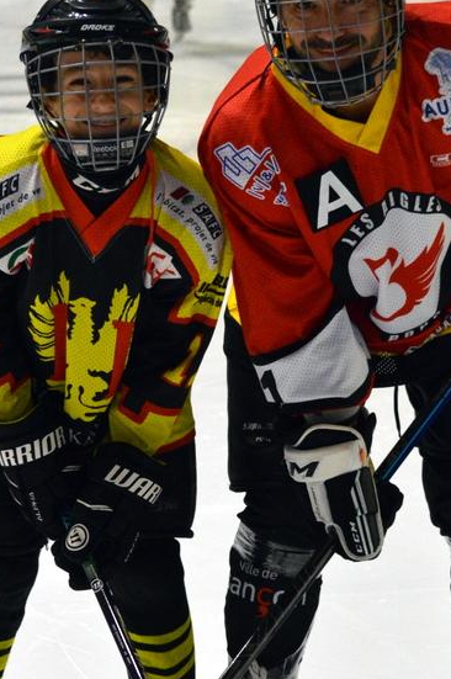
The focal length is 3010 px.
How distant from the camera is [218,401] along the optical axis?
18.1 feet

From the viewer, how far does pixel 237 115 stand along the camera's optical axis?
3.07 metres

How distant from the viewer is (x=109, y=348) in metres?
3.11

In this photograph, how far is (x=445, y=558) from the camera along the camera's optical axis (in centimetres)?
449

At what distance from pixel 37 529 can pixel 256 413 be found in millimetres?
321

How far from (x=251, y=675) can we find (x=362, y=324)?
1.52 feet

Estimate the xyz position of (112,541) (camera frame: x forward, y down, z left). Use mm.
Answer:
(3109, 209, 117)

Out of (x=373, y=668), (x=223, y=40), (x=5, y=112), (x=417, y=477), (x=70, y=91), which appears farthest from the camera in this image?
(x=223, y=40)

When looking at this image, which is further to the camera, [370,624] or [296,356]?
[370,624]

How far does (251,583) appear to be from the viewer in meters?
3.38

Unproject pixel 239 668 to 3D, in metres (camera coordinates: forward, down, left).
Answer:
(3.20, 0.35, -0.02)

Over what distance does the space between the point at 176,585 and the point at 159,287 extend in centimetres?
40

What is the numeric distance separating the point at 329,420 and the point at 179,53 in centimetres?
811

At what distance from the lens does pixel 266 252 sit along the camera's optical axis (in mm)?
3121

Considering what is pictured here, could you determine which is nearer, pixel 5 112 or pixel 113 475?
pixel 113 475

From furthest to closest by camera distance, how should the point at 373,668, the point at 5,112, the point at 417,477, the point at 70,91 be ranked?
the point at 5,112 → the point at 417,477 → the point at 373,668 → the point at 70,91

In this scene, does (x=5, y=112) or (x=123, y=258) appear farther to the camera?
(x=5, y=112)

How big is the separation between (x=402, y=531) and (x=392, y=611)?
0.47m

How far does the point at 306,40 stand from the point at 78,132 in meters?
0.24

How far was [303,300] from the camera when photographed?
3.14m

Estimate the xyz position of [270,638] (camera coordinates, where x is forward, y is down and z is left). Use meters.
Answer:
(3.27, 0.33, -0.05)

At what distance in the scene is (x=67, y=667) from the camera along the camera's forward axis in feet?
13.0

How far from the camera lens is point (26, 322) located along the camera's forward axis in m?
3.10
